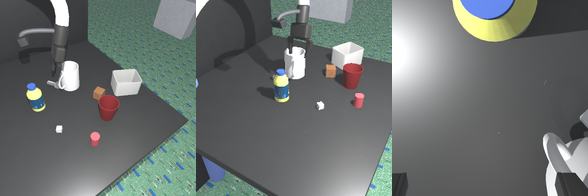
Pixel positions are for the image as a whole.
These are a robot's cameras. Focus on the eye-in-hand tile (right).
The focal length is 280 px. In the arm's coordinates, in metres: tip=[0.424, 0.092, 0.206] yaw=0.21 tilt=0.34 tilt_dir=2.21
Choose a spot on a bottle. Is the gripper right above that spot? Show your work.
Bottle: at (494, 9)
Where the gripper would land: (504, 105)
Error right in the picture ≈ 0.003 m
Error up in the picture ≈ 0.081 m
Picture right, in the arm's axes = (cos(yaw), sin(yaw)) = (cos(0.21), sin(0.21)) = (0.978, 0.208)
Picture up, in the arm's axes = (-sin(yaw), cos(yaw)) = (-0.208, 0.978)
Move = error right × picture right + error up × picture up = 0.003 × (0.978, 0.208) + 0.081 × (-0.208, 0.978) = (-0.014, 0.080) m
Goal = tip + move = (0.424, 0.092) + (-0.014, 0.080) = (0.410, 0.172) m
Distance to move = √((-0.014)² + 0.080²) = 0.081 m
Lined up (within 0.02 m)? 0.081 ≥ 0.02, so no
